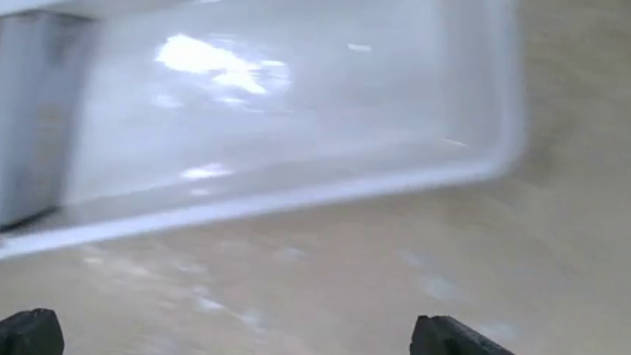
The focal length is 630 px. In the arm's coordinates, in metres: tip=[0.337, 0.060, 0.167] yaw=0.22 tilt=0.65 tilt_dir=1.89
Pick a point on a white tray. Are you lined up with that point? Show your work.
White tray: at (303, 79)
Going straight down, the gripper lands at: (273, 211)
Offset right in the picture: about 0.013 m
Offset up in the picture: about 0.062 m
Picture right, in the arm's axes = (cos(yaw), sin(yaw)) = (cos(0.22), sin(0.22)) = (0.976, 0.218)
Picture up, in the arm's axes = (-sin(yaw), cos(yaw)) = (-0.218, 0.976)
Move = offset right * picture right + offset up * picture up = 0.013 * (0.976, 0.218) + 0.062 * (-0.218, 0.976) = (-0.001, 0.063) m
New position = tip + move = (0.337, 0.060) + (-0.001, 0.063) = (0.336, 0.123) m
Distance to move = sqrt((-0.001)^2 + 0.063^2) = 0.063 m
Lined up (within 0.02 m)? 0.063 >= 0.02, so no
